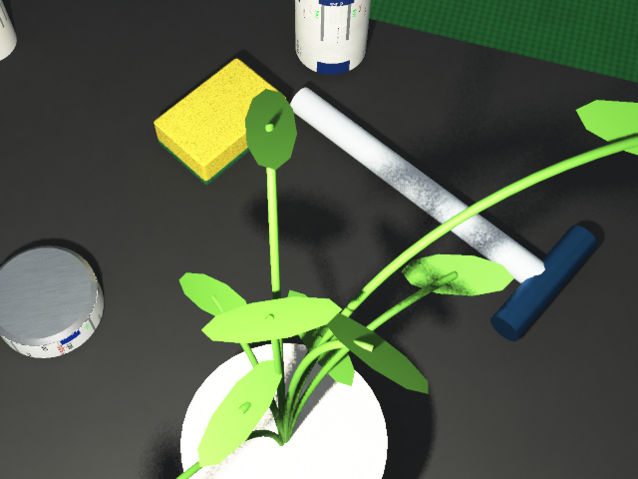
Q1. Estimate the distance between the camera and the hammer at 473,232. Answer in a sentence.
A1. In this image, the depth of the hammer at 473,232 is roughly 75.3 centimetres.

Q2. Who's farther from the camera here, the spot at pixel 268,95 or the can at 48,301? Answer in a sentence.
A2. Of the spot at pixel 268,95 and the can at 48,301, the more remote from the camera is the can at 48,301.

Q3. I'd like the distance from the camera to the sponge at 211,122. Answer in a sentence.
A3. Measured from the camera, the sponge at 211,122 is 78.7 centimetres away.

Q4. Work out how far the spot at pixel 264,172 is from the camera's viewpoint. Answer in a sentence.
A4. Looking through the camera, the spot at pixel 264,172 is about 80.3 centimetres away.

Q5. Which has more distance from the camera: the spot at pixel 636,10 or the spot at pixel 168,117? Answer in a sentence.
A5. Of the spot at pixel 168,117 and the spot at pixel 636,10, the camera is farther from the spot at pixel 636,10.

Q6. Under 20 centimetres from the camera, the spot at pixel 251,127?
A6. No

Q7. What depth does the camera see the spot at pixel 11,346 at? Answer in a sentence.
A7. The spot at pixel 11,346 lies at roughly 71.5 centimetres from the camera.

